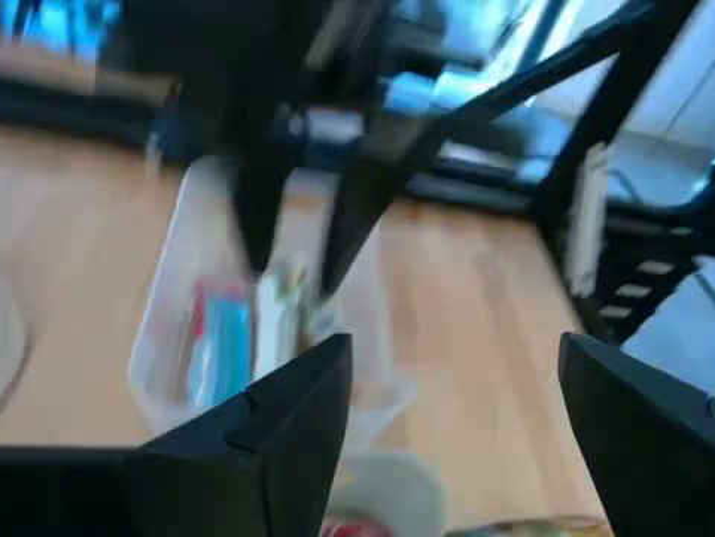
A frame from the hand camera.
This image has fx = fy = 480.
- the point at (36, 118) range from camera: 452 mm
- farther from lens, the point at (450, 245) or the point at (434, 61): the point at (434, 61)
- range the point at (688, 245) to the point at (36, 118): 726 mm
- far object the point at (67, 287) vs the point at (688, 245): the point at (688, 245)
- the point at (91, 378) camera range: 303 mm
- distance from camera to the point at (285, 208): 457 mm
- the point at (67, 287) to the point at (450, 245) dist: 327 mm
